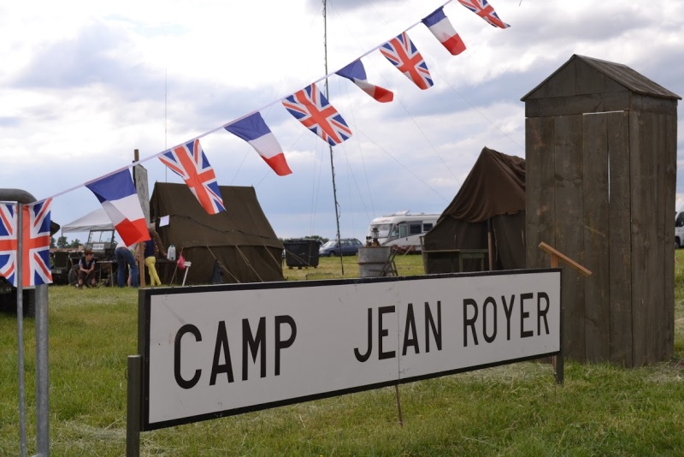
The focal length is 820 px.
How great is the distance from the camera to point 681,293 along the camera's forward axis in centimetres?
1396

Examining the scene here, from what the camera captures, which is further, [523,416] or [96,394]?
[96,394]

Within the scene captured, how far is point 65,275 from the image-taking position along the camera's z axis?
958 inches

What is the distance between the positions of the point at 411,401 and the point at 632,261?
9.01 feet

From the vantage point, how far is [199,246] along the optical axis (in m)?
21.5

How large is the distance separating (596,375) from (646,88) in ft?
9.18

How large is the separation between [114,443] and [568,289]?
460cm

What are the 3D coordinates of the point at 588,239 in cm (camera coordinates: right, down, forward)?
(232, 10, 770)

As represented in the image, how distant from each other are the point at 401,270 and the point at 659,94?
1879cm

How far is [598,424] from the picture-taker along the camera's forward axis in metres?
5.16

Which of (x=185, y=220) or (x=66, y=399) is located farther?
(x=185, y=220)

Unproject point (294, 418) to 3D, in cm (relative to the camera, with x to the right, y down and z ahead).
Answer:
(-32, 130, 557)

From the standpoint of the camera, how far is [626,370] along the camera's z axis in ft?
24.2

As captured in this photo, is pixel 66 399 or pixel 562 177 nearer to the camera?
pixel 66 399

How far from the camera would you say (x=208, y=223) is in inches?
868

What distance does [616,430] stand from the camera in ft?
16.5

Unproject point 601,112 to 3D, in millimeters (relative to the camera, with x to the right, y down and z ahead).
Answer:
(2420, -1080, 7617)

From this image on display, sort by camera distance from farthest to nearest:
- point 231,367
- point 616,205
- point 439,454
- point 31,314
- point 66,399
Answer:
point 31,314
point 616,205
point 66,399
point 439,454
point 231,367

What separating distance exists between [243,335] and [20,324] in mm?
985

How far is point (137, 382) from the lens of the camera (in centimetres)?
351

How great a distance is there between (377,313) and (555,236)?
3.83 m

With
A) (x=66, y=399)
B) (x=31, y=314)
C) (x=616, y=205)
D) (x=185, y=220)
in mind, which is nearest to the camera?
(x=66, y=399)

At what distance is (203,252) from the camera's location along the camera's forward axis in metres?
21.5
